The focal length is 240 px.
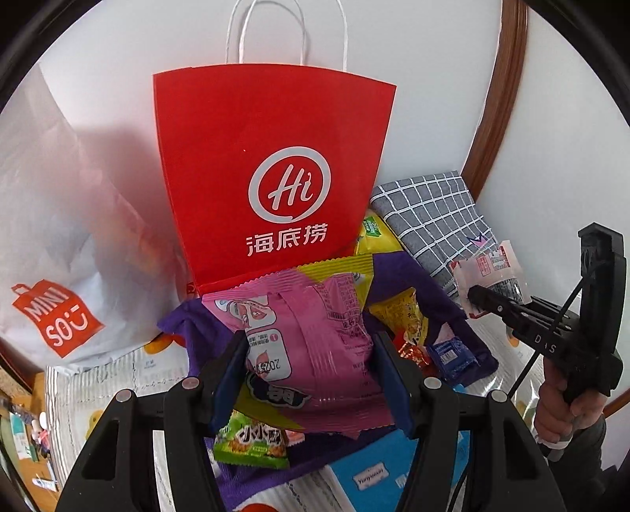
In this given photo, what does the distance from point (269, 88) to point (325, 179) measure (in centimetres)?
11.0

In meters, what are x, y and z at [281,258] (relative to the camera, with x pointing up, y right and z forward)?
(0.017, -0.036, 0.285)

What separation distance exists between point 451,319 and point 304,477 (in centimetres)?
26.9

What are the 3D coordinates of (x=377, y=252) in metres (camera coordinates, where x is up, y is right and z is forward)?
(0.033, 0.101, 0.361)

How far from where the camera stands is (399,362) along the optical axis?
0.083m

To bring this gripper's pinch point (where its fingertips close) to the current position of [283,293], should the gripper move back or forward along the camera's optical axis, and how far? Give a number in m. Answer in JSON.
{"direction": "back", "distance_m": 0.018}

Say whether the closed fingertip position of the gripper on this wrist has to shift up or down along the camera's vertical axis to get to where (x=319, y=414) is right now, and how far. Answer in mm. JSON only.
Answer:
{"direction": "down", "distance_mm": 28}

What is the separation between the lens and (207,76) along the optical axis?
0.116 meters

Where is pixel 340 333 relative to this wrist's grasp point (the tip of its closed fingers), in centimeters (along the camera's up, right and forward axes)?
(0.9, 1.2, -3.0)

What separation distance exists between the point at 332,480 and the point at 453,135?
0.653 meters

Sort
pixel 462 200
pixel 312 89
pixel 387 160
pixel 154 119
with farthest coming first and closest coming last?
pixel 462 200, pixel 387 160, pixel 154 119, pixel 312 89

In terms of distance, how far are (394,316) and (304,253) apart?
0.135m

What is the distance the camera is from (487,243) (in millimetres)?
449

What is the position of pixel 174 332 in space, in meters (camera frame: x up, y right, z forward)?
(-0.065, -0.151, 0.233)

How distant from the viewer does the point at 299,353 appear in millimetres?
93

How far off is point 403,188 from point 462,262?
0.793 feet

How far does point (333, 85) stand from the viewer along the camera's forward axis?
0.162 m

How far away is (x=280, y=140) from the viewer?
0.593 feet

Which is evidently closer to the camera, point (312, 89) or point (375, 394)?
point (375, 394)

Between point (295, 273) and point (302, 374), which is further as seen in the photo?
point (295, 273)

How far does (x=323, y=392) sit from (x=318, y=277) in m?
0.064

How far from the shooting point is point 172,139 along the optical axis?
137 mm

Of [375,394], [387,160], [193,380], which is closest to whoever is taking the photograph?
[193,380]

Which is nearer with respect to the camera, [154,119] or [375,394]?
[375,394]

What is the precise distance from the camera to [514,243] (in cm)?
49.8

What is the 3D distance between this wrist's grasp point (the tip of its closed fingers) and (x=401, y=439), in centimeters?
13.1

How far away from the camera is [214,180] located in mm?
180
